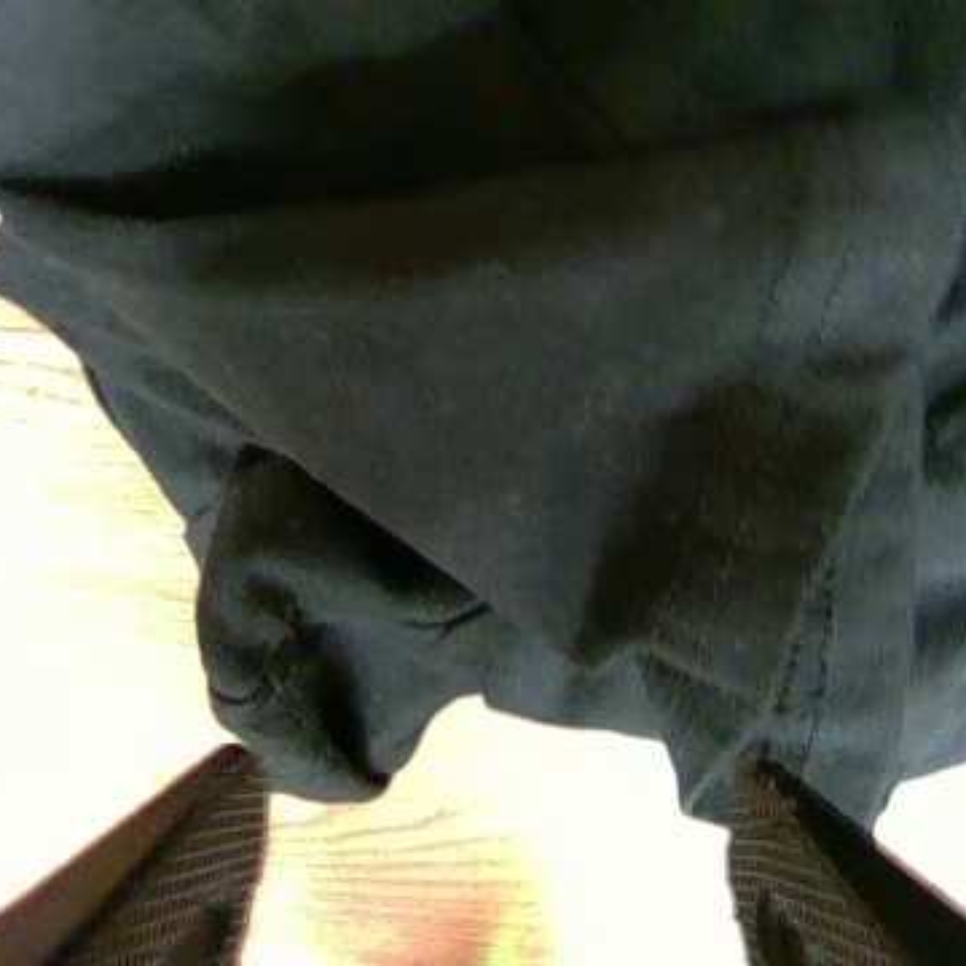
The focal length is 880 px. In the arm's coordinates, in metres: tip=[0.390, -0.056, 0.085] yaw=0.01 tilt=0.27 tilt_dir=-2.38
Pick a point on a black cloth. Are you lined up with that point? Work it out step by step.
Black cloth: at (717, 358)
Spot straight below the gripper: (574, 458)
Offset right in the image ~ 0.020 m
Offset up in the image ~ 0.020 m
Image right, in the arm's axes = (cos(yaw), sin(yaw)) = (cos(0.01), sin(0.01)) = (1.000, 0.010)
Image up, in the arm's axes = (-sin(yaw), cos(yaw)) = (-0.010, 1.000)
Move = offset right * image right + offset up * image up = 0.020 * (1.000, 0.010) + 0.020 * (-0.010, 1.000) = (0.020, 0.020) m
Target = tip + move = (0.390, -0.056) + (0.020, 0.020) = (0.410, -0.036) m
Length of the move = sqrt(0.020**2 + 0.020**2) = 0.028 m
Lined up (within 0.02 m)? 0.028 >= 0.02, so no
